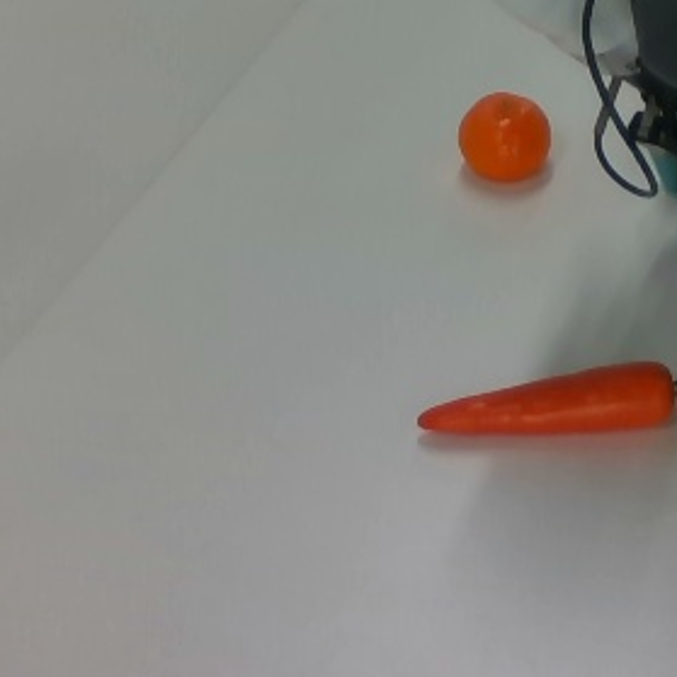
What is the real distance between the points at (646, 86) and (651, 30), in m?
0.205
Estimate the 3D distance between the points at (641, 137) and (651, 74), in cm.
6.6
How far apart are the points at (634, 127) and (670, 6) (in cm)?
25.2
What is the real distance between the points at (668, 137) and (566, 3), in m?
0.215
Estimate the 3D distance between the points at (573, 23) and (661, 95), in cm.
16.5
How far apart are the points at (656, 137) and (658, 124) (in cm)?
1.6
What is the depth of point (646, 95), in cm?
107.3
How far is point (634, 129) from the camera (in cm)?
107.1
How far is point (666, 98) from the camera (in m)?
1.063
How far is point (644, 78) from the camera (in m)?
1.028
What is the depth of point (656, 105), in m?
1.067
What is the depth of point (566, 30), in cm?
93.1
